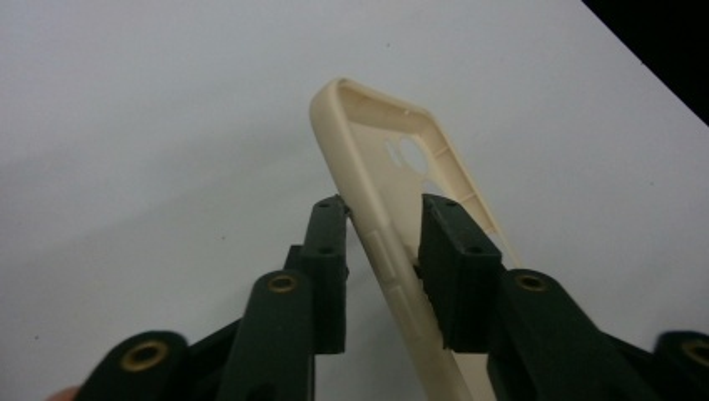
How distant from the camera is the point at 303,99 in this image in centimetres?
24.1

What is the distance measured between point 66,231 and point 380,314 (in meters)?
0.16

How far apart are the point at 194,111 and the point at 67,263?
103mm

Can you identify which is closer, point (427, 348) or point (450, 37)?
point (427, 348)

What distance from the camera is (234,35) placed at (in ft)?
0.80

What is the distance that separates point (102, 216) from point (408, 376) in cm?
17.5

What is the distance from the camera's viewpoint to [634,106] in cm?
34.7

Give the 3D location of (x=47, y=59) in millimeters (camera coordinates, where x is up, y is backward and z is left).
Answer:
(79, -201, 171)

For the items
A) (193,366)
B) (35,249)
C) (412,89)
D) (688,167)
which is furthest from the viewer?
(688,167)

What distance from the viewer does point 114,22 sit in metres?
0.22

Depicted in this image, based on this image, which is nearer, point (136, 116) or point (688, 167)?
point (136, 116)

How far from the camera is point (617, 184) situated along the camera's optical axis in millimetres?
299

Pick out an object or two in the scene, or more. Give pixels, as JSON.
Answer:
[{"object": "case", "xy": [393, 167]}]

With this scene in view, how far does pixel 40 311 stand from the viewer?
156 millimetres

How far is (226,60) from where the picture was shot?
235 millimetres

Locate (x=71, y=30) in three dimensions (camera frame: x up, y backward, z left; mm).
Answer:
(100, -212, 167)

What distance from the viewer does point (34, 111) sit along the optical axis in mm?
188

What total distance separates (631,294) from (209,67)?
0.33m
